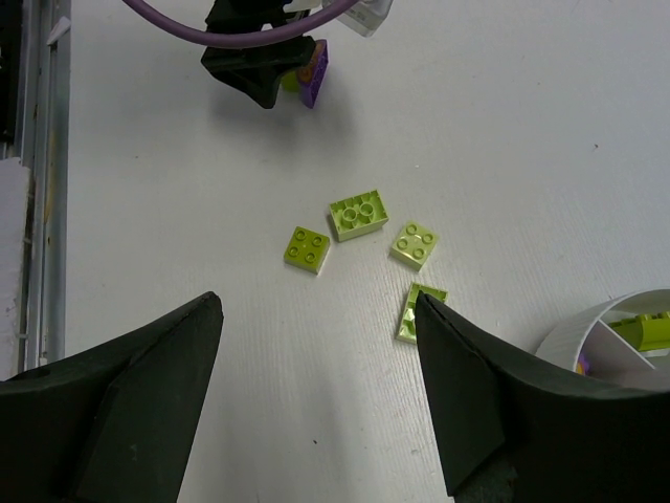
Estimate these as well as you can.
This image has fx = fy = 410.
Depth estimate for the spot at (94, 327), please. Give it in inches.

Approx. 14.5in

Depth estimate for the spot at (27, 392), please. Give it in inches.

Approx. 2.4in

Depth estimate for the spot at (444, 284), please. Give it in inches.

Approx. 14.4in

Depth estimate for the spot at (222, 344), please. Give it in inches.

Approx. 14.1in

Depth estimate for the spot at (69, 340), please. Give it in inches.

Approx. 14.4in

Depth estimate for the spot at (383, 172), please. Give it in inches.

Approx. 15.9in

